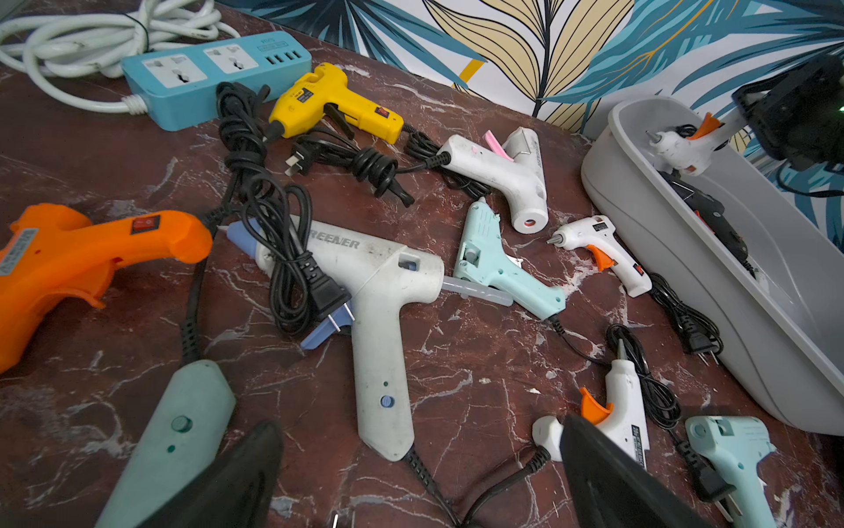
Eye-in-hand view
If you nudge a selection box from the big off-white glue gun @ <388, 276> to the white glue gun @ <587, 233> on this image using arrow keys, do you press left or right?
Answer:
right
Advising a photographer using on-camera flash on two matching objects: which risks being overexposed, the big off-white glue gun @ <388, 276> or the white glue gun @ <587, 233>?
Answer:
the big off-white glue gun
Applying a synthetic depth-of-field filter focused right near the lens, which would lose less detail, the white glue gun @ <587, 233> or the big off-white glue gun @ <388, 276>?
Answer:
the big off-white glue gun
